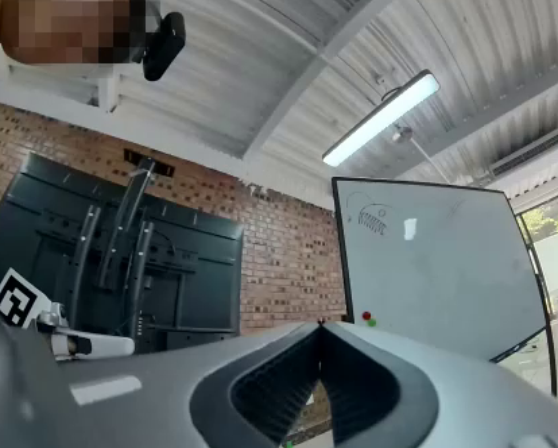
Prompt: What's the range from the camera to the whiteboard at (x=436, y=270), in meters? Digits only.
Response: 0.59

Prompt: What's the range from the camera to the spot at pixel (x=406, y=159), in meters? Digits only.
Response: 1.93

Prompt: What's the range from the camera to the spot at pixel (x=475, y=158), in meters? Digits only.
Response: 1.66

